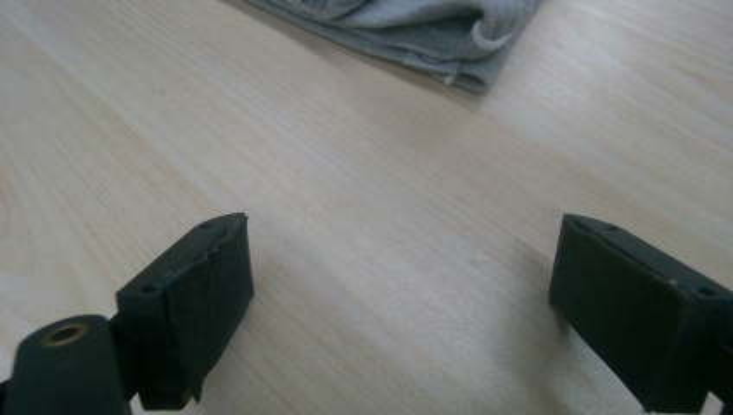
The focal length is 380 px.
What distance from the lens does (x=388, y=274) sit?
0.107 meters

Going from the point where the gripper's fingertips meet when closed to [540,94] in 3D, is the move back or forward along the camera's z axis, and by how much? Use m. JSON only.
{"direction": "forward", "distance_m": 0.021}

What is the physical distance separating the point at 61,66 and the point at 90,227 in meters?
0.071

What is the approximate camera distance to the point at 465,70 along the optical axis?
12.8cm

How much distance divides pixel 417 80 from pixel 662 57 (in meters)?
0.094

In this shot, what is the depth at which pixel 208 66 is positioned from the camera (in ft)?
0.455

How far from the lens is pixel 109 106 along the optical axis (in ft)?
0.430

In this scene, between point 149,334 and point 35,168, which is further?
point 35,168

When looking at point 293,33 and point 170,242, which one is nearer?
point 170,242

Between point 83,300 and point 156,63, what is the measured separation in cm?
8.7

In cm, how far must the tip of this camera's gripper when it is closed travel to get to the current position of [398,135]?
3.4

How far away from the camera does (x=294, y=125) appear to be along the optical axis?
12.8 cm

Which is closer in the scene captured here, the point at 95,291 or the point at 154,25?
the point at 95,291

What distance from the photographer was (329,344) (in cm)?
9.9

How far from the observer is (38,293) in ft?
0.340

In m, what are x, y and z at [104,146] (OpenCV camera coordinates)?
(-0.087, -0.020, 0.124)

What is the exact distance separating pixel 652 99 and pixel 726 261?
0.195 ft

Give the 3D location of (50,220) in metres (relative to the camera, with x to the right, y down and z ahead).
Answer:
(-0.095, 0.004, 0.113)

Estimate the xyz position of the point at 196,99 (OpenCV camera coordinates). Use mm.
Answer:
(-60, -38, 132)

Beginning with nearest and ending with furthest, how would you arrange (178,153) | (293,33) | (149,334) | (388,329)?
1. (149,334)
2. (388,329)
3. (178,153)
4. (293,33)

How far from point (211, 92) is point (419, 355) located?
111 mm

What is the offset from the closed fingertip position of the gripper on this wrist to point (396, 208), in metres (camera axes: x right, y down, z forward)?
(0.001, -0.006, 0.003)

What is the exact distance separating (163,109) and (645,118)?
0.549 ft

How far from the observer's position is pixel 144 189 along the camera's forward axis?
0.385ft

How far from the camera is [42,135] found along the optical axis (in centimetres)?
12.5

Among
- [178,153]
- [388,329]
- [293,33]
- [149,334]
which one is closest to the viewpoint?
[149,334]

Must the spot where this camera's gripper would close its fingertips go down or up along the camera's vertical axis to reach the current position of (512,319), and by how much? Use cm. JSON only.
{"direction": "down", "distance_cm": 2.4}
